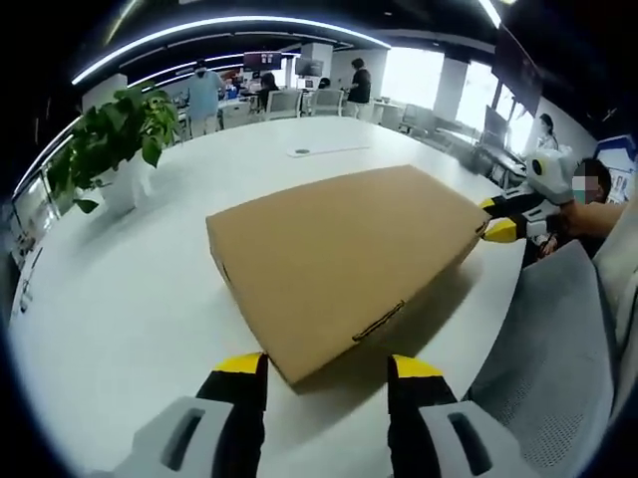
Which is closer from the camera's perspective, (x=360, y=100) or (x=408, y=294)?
(x=408, y=294)

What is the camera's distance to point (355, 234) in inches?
5.71

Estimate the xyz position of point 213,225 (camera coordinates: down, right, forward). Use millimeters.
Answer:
(-26, -87, 140)

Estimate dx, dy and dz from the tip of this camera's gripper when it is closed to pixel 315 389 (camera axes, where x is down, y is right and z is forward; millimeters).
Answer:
(64, -9, 35)

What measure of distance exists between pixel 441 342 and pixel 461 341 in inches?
1.18

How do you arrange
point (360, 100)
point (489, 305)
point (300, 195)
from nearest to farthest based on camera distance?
point (300, 195) < point (489, 305) < point (360, 100)

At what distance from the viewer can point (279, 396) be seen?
0.152 meters

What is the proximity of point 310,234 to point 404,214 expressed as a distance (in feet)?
0.283

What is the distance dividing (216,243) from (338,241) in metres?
0.084

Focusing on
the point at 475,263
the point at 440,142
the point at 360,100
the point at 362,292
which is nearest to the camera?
the point at 362,292

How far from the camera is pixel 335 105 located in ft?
8.633

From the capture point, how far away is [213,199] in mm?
346

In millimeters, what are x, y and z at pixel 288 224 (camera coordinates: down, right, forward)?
(-25, -29, 146)

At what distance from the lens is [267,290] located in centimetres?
10.9

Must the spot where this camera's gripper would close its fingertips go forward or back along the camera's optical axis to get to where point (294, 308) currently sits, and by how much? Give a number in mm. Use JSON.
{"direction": "back", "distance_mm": 21}

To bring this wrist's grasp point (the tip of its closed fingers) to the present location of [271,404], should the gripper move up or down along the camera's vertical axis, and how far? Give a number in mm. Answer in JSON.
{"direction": "down", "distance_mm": 75}

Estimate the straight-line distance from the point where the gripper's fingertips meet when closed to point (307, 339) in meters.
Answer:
0.035

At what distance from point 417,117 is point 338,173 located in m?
4.419

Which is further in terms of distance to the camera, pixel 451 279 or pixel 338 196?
pixel 451 279

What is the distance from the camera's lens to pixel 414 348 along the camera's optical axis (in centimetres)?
19.2

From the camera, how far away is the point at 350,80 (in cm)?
231.1

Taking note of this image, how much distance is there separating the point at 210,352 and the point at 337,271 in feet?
0.508

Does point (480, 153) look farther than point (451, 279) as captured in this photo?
Yes

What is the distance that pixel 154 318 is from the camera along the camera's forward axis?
0.178 metres

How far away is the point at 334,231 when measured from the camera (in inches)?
5.71

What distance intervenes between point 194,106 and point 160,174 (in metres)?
2.191

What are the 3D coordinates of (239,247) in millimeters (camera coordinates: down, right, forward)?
(-8, -58, 128)
